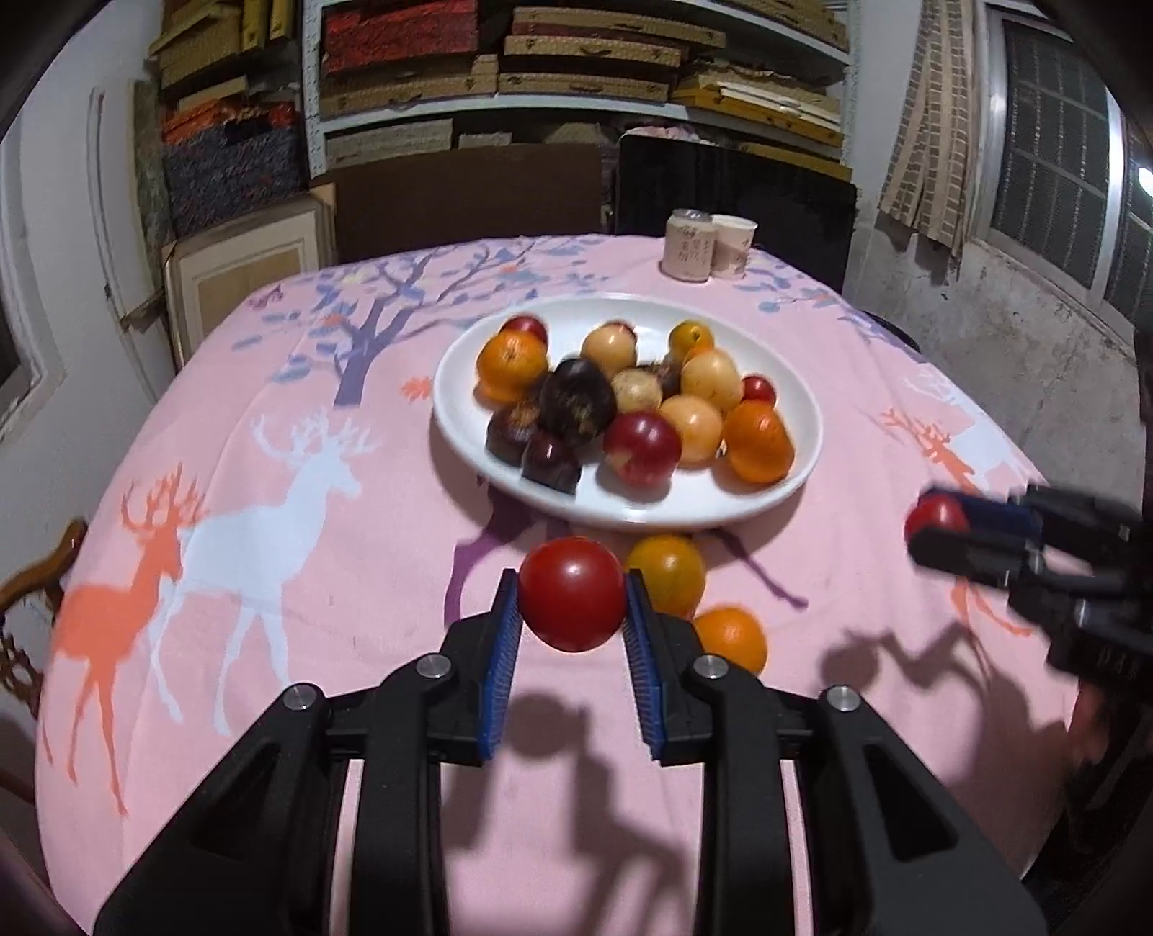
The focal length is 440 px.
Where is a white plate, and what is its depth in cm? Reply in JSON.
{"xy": [702, 498], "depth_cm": 23.9}
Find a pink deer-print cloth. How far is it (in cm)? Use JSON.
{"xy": [326, 544], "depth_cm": 20.9}
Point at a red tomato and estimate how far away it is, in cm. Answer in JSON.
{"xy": [570, 583], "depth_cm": 10.5}
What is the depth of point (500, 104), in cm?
95.0
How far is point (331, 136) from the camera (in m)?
0.891
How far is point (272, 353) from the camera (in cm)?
36.2
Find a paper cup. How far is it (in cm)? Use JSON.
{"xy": [734, 232], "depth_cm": 49.4}
